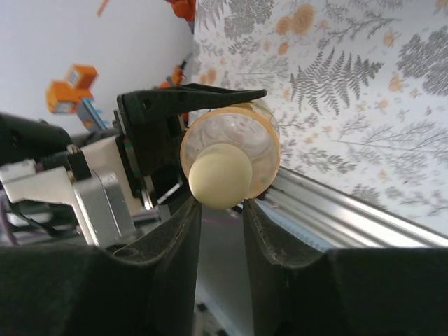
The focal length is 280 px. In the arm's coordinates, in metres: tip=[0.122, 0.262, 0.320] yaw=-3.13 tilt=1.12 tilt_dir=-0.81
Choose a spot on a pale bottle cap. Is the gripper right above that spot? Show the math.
Pale bottle cap: pixel (220, 177)
Spot straight below the gripper: (436, 162)
Offset right in the picture ~ 0.012 m (measured parallel to the ground, though from here the point appears left of the landing spot)
Offset up in the picture ~ 0.017 m (measured parallel to the ground, though from here the point appears below the landing spot)
Picture right, in the arm's axes = (cos(yaw), sin(yaw)) = (cos(-3.13), sin(-3.13)) = (-1.000, -0.012)
Picture up, in the arm's axes = (-sin(yaw), cos(yaw)) = (0.012, -1.000)
Move = offset right * picture right + offset up * picture up = 0.012 * (-1.000, -0.012) + 0.017 * (0.012, -1.000) = (-0.012, -0.017) m
Target = tip + move = (0.122, 0.262) + (-0.012, -0.017) = (0.110, 0.245) m
Distance to move = sqrt((-0.012)**2 + (-0.017)**2) = 0.021 m
Lined up (within 0.02 m)? 0.021 >= 0.02, so no
